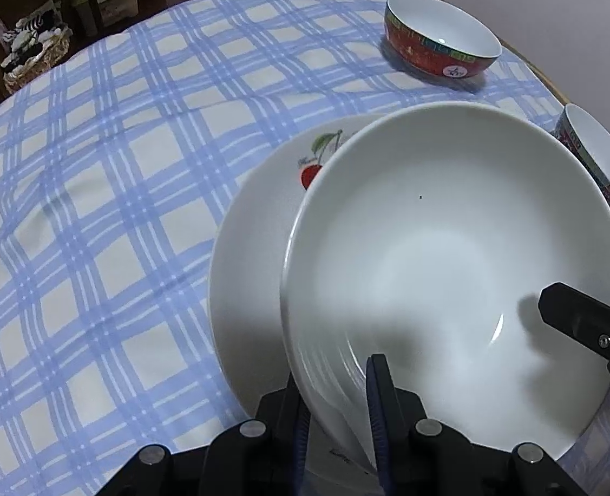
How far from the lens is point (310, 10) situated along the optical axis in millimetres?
295

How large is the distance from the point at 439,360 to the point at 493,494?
0.086 metres

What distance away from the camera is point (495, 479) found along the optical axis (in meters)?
0.053

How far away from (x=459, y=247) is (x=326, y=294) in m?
0.070

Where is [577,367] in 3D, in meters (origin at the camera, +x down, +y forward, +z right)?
(0.049, 0.100, 0.115)

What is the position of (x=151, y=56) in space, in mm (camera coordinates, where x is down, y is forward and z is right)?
(-187, 260, -152)

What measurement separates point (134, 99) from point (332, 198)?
222mm

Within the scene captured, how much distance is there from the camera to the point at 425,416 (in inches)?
3.04

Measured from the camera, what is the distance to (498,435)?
0.357 feet

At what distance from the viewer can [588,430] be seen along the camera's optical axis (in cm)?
14.3

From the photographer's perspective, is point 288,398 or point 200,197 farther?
point 200,197

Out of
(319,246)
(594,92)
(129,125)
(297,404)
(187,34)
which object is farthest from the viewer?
(594,92)

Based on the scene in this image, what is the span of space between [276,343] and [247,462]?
7.5 centimetres

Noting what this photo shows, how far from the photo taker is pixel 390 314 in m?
0.140

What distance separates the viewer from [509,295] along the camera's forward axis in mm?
136

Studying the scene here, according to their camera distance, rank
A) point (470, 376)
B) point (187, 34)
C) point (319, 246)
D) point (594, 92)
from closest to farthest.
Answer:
point (319, 246), point (470, 376), point (187, 34), point (594, 92)

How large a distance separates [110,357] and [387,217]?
0.518ft

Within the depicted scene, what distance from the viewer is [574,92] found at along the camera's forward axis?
0.727 m

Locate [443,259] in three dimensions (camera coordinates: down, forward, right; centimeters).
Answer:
(0.5, 14.3, 6.3)

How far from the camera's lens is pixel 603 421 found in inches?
5.65

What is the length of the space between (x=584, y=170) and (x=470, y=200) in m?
0.054

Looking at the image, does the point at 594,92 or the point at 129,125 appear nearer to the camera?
the point at 129,125

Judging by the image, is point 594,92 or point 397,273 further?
point 594,92
